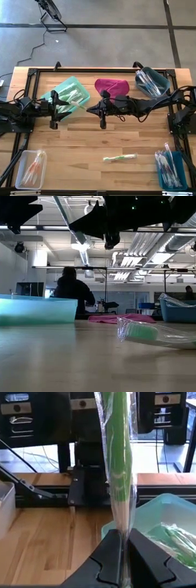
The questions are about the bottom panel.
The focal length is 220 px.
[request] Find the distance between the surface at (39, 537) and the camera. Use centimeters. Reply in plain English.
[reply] The surface at (39, 537) sits 42.3 cm from the camera.
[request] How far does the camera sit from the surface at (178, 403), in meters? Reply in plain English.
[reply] The surface at (178, 403) has a depth from the camera of 0.228 m.
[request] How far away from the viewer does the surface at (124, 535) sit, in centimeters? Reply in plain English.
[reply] The depth of the surface at (124, 535) is 9.3 cm.
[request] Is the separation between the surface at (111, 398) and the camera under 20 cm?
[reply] yep
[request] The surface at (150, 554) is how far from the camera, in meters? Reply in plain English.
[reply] From where the picture was taken, the surface at (150, 554) is about 0.075 m away.
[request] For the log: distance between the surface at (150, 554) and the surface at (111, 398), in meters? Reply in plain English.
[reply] A straight line from the surface at (150, 554) to the surface at (111, 398) would be 0.066 m long.
